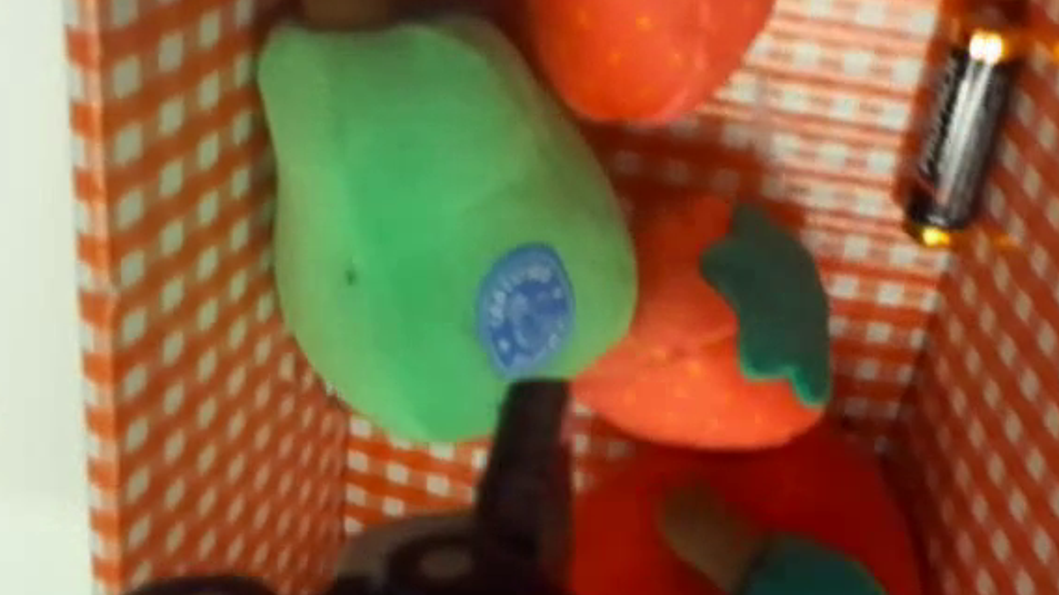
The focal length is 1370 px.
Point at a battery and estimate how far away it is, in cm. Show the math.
Position in the image: (985, 36)
Opposite edges: (926, 245), (997, 11)
Size in the image = √((997 - 926)² + (245 - 11)²) = 245 px
Real size ≈ 5.0 cm
Depth = focal length · real size / size in the image = 1370 · 5.0 / 245 = 28.0 cm
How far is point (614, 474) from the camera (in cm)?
29.6
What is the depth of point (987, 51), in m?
0.264
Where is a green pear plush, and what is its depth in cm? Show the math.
Position in the image: (453, 241)
Opposite edges: (432, 15), (470, 437)
Size in the image = √((470 - 432)² + (437 - 15)²) = 424 px
Real size ≈ 7.2 cm
Depth = focal length · real size / size in the image = 1370 · 7.2 / 424 = 23.3 cm
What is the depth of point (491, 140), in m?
0.217
